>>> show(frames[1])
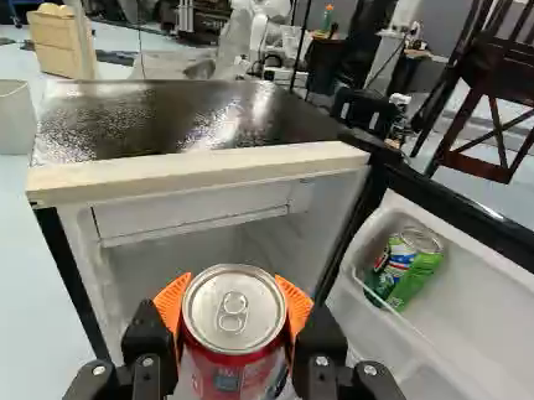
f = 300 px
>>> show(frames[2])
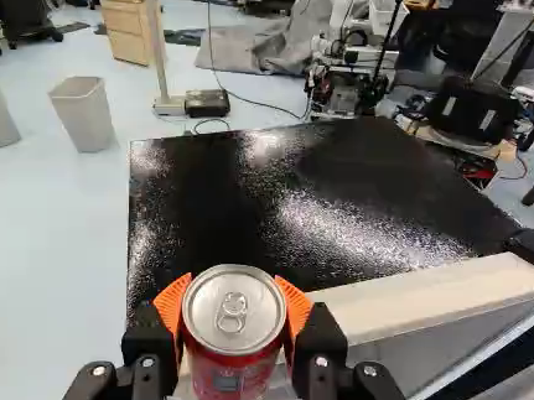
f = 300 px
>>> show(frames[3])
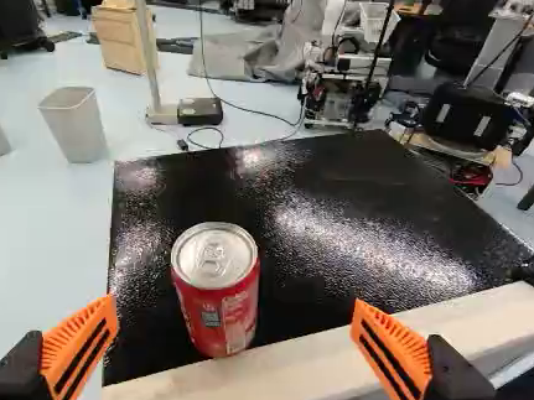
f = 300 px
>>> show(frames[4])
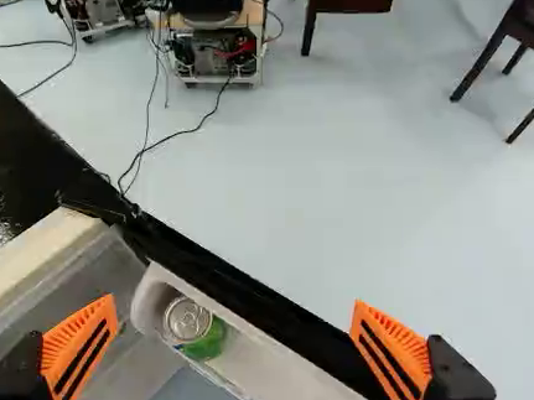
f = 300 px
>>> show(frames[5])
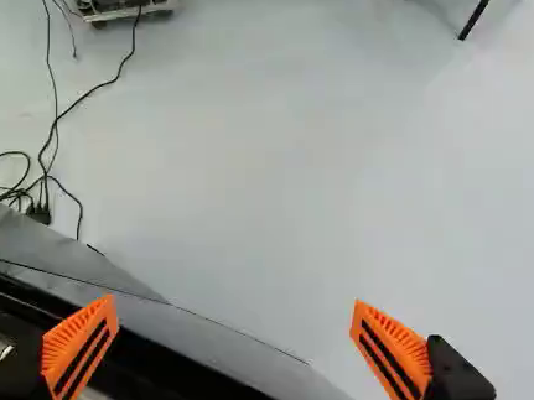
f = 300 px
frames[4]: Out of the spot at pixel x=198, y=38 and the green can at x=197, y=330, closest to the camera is the green can at x=197, y=330.
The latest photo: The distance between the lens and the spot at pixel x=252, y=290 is 37.9 in.
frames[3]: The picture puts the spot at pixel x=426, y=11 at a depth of 94.3 in.
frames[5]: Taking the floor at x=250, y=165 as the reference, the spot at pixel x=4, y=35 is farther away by 12.4 in.
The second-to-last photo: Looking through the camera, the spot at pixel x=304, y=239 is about 47.5 in away.
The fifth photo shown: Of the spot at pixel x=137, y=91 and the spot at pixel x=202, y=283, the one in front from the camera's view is the spot at pixel x=202, y=283.
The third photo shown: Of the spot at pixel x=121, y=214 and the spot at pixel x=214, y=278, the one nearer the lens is the spot at pixel x=214, y=278.
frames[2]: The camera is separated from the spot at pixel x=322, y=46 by 91.2 in.
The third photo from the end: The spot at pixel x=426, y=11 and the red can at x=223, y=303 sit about 112.1 in from each other.
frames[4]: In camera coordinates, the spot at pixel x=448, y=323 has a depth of 40.6 in.
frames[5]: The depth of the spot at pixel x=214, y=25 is 57.9 in.
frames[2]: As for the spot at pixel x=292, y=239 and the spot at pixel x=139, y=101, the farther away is the spot at pixel x=139, y=101.
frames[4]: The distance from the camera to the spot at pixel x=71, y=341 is 4.7 in.
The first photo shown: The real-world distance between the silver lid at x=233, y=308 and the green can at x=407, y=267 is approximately 11.8 in.
